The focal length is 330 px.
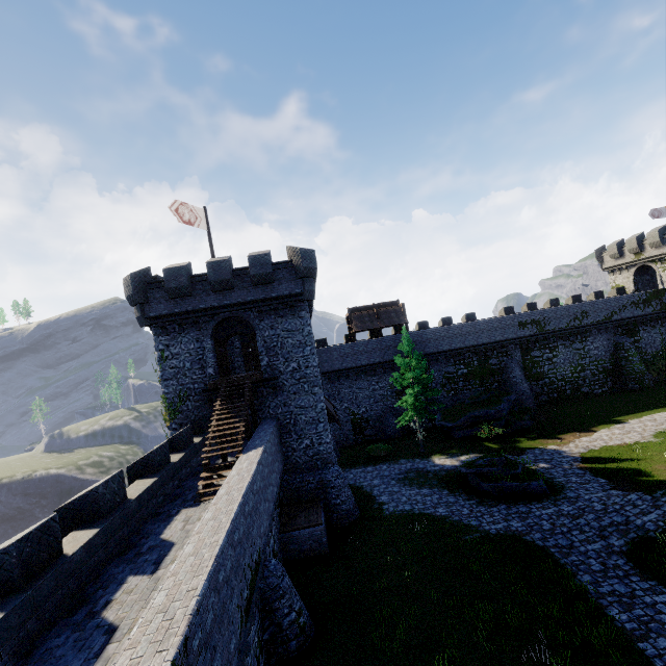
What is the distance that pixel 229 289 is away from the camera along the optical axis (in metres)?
20.6

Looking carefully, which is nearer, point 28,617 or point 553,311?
point 28,617

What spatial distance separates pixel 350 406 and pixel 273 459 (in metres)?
19.6

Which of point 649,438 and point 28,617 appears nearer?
point 28,617

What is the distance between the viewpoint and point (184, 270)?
20000mm

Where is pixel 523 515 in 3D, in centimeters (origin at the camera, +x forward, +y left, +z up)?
(1720, -986, -943)

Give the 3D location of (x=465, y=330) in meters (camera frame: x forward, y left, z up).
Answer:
(36.19, -14.42, 0.28)

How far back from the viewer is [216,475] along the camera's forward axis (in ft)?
46.6

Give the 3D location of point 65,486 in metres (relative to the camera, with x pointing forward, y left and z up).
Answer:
(73.62, 59.25, -33.94)

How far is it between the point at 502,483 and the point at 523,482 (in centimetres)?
116

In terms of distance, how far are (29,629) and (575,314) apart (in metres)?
45.8

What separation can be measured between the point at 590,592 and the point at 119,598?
1551cm

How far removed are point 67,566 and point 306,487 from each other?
13.9 meters

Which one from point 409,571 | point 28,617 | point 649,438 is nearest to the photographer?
point 28,617

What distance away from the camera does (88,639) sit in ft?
22.6

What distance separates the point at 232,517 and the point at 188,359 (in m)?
13.9

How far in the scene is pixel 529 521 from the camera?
16672mm

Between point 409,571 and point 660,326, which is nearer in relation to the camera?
point 409,571

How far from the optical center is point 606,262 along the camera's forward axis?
4469 cm

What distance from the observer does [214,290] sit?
20312 millimetres

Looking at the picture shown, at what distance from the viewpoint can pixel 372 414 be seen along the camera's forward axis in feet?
117

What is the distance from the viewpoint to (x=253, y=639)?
1030cm

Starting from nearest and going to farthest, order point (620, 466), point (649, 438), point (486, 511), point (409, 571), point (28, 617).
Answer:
point (28, 617) < point (409, 571) < point (486, 511) < point (620, 466) < point (649, 438)
